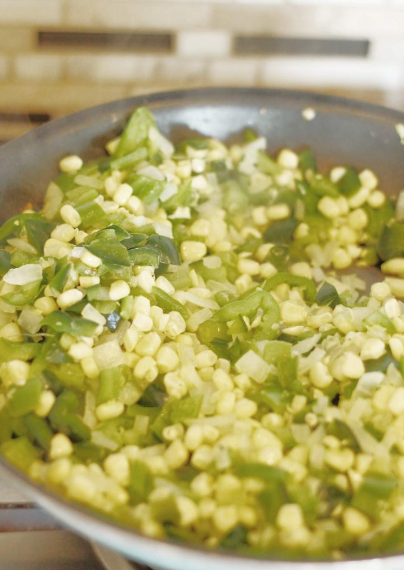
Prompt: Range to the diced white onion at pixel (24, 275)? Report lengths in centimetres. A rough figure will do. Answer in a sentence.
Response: The estimated depth of the diced white onion at pixel (24, 275) from the camera is 33 centimetres.

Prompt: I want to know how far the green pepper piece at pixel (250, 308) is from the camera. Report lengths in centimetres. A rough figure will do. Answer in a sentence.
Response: The green pepper piece at pixel (250, 308) sits 34 centimetres from the camera.

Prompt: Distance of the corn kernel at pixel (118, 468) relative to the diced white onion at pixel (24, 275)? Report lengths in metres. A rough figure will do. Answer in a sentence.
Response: Measured point to point, the diced white onion at pixel (24, 275) and the corn kernel at pixel (118, 468) are 0.08 metres apart.

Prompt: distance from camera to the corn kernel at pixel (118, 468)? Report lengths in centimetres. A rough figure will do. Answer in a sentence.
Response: The corn kernel at pixel (118, 468) sits 29 centimetres from the camera.

